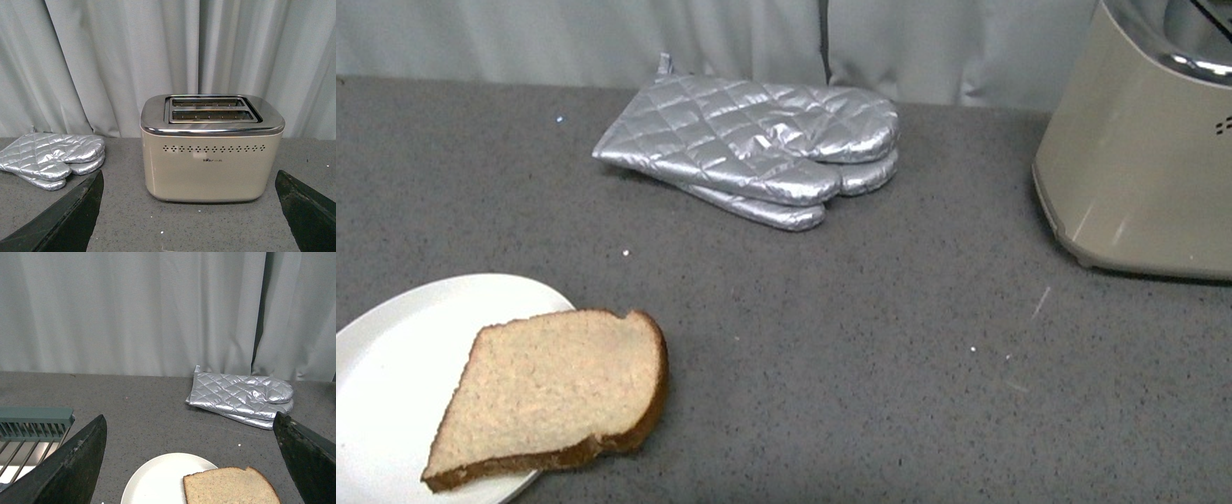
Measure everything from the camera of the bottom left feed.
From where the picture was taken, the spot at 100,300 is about 53 centimeters away.
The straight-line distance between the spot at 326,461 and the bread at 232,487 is 29 centimeters.
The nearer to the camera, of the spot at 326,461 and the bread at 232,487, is the spot at 326,461.
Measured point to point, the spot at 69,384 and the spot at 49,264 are 30 centimeters apart.
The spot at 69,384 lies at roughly 60 centimeters from the camera.
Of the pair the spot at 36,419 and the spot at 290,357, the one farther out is the spot at 290,357.
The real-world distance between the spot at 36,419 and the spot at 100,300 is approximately 32 centimeters.
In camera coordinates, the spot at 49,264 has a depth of 49 centimeters.
